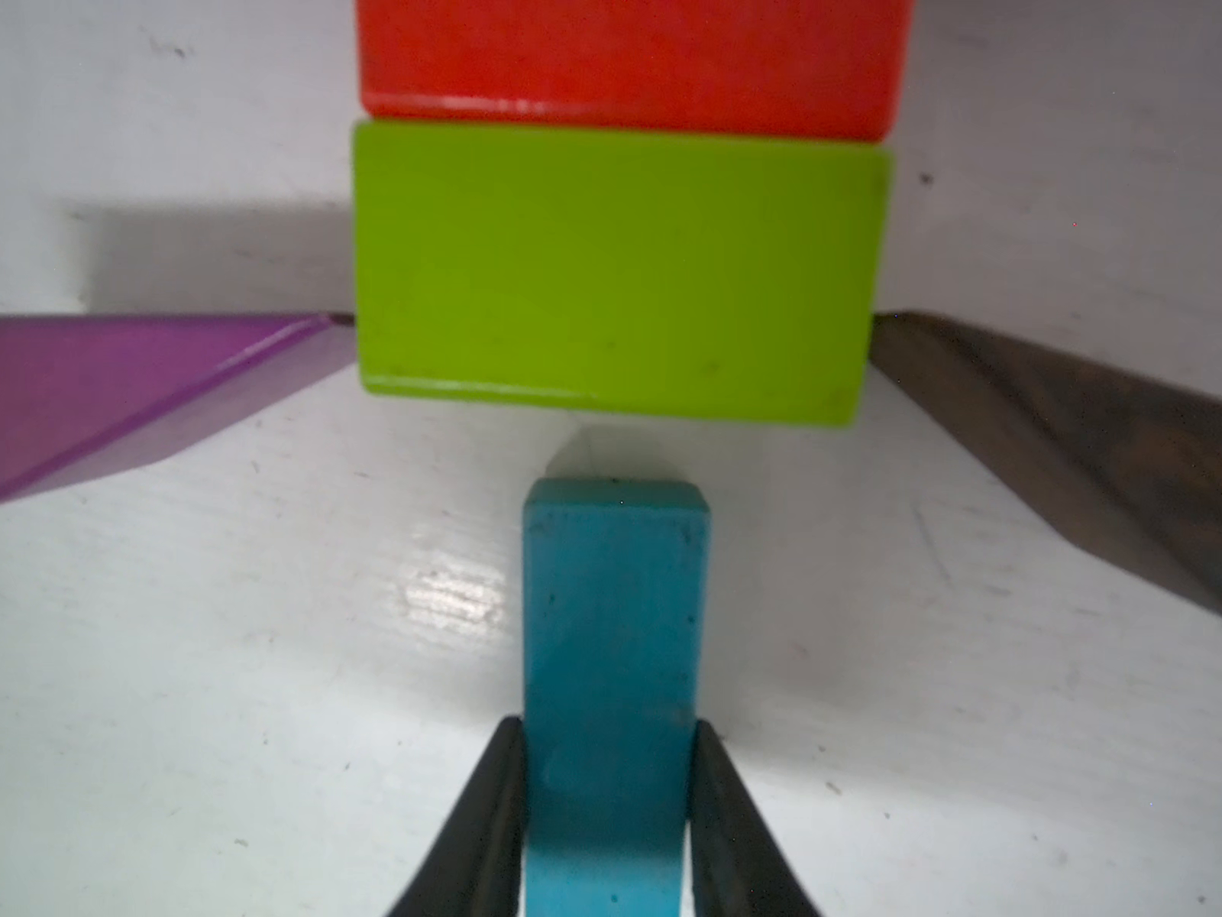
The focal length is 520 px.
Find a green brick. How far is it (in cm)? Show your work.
Position in the image: (640, 272)
Opposite edges: (356, 254), (872, 286)
Apparent span = √((872 - 356)² + (286 - 254)²) = 517 px
Actual span ≈ 6.1 cm
Depth = focal length × actual span / apparent span = 520 × 6.1 / 517 = 6.1 cm
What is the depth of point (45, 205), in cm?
8.6
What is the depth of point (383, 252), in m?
0.06
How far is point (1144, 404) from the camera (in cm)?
6.2
